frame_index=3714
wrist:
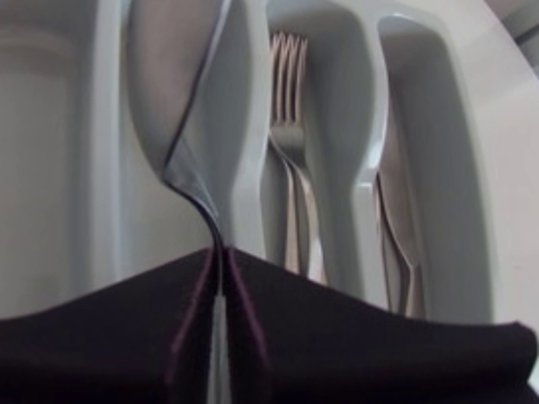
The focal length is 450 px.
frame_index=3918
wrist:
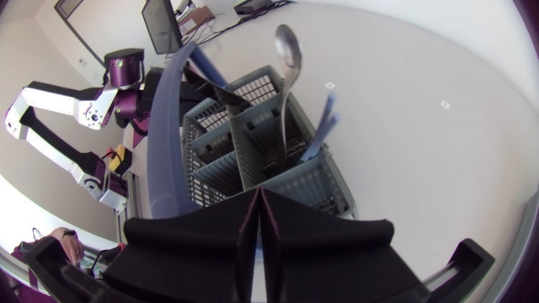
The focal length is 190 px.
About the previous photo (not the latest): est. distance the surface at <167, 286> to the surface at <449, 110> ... 0.215 m
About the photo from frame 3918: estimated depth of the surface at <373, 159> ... 0.236 m
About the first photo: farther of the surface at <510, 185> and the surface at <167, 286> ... the surface at <510, 185>
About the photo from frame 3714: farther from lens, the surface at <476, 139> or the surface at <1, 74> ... the surface at <476, 139>
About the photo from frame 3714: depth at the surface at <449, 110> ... 0.242 m
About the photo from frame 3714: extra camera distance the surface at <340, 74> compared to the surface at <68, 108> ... 0.031 m
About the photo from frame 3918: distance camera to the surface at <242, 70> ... 0.514 m
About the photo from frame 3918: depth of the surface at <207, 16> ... 1.739 m
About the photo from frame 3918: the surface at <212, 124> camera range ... 0.310 m
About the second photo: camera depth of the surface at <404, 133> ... 0.231 m
